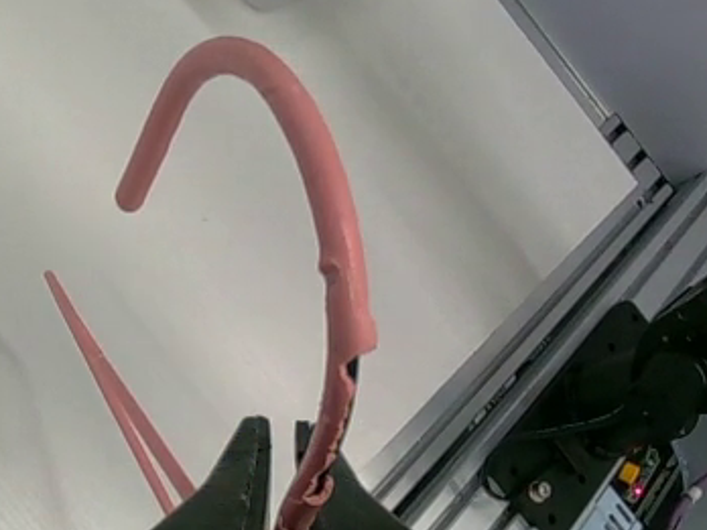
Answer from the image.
- please estimate depth for the spot at pixel (498, 411)
- 521 mm.
- Report the point-to-point distance between the spot at pixel (423, 273) and the spot at pixel (586, 39).
- 346 mm.
- Which is farther away in this picture, the spot at pixel (423, 273) or the spot at pixel (695, 11)?
- The spot at pixel (695, 11).
- Tell me the distance from the viewpoint to the spot at pixel (167, 323).
- 427 mm.
- the spot at pixel (586, 39) vs the spot at pixel (293, 405), which is further away
- The spot at pixel (586, 39).
